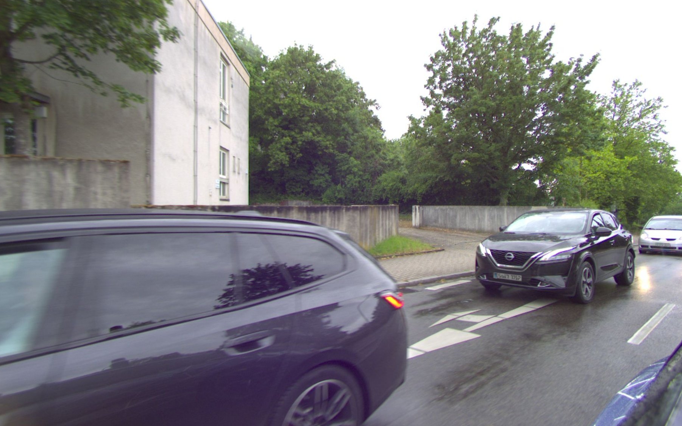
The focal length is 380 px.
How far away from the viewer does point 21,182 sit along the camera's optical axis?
6.23 meters

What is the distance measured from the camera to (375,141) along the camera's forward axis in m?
34.8

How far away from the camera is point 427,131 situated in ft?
83.7

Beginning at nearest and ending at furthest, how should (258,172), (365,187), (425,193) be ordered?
(425,193) → (365,187) → (258,172)

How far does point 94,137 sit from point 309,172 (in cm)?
2927

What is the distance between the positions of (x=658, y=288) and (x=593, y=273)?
225 cm

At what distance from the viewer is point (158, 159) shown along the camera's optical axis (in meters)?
11.2

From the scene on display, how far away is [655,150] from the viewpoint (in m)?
39.0

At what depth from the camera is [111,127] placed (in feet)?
35.9

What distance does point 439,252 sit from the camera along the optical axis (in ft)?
40.2

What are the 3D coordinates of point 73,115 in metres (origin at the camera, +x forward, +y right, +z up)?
(10.91, -7.99, 2.81)

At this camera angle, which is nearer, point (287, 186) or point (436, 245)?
point (436, 245)

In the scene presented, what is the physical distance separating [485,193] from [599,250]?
22034 millimetres

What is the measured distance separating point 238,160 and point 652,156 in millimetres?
40329

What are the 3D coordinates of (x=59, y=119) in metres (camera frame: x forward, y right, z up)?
(10.91, -8.44, 2.69)

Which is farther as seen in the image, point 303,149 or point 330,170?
point 330,170

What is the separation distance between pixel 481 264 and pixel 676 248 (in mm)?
12638

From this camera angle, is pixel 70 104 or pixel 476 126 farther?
pixel 476 126

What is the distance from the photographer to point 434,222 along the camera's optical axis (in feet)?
72.1

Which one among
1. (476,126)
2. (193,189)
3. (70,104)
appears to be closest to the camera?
(70,104)

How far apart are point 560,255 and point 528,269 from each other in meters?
0.56

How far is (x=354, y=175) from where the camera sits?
34599mm

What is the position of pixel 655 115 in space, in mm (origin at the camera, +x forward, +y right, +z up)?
(40213, 32766, 9795)
